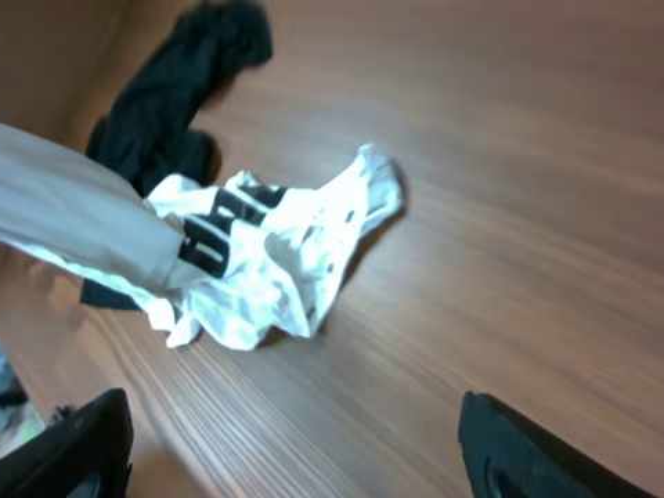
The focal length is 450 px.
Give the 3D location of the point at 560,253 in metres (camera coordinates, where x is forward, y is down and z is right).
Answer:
(0.367, 0.004, 0.182)

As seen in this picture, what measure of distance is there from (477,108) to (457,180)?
0.07m

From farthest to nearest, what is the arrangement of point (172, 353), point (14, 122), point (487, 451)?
point (14, 122) → point (172, 353) → point (487, 451)

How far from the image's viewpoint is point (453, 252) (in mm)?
409

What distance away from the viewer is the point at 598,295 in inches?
13.71

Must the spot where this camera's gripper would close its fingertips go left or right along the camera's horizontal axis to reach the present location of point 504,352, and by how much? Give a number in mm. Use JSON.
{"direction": "right", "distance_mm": 145}

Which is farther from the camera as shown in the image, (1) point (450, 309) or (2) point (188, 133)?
(2) point (188, 133)

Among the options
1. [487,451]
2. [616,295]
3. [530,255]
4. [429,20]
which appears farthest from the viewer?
[429,20]

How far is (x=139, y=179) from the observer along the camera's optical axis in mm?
621

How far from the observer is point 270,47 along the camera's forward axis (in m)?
0.59

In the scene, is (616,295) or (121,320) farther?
(121,320)

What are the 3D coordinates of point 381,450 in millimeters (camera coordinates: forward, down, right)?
(401, 179, 43)

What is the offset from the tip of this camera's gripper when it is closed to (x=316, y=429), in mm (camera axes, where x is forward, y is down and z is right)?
(341, 141, -10)

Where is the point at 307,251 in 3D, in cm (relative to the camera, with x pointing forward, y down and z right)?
(46.1, 0.2, -2.5)

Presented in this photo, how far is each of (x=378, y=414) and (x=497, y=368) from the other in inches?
4.44

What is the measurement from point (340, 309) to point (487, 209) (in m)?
0.17

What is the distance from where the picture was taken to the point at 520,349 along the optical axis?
365 millimetres

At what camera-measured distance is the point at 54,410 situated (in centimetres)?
64.4

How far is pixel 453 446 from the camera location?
0.37 meters

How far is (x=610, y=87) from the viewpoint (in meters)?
0.38

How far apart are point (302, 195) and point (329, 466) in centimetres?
27.0

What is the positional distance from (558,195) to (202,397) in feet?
1.39

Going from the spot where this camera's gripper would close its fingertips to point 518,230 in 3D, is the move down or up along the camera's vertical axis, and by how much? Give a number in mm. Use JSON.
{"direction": "up", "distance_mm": 50}

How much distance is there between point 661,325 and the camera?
32.5 cm

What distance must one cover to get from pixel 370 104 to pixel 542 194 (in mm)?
204

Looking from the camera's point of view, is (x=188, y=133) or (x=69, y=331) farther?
(x=69, y=331)

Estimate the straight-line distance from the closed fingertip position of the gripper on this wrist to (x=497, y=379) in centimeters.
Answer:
31.5
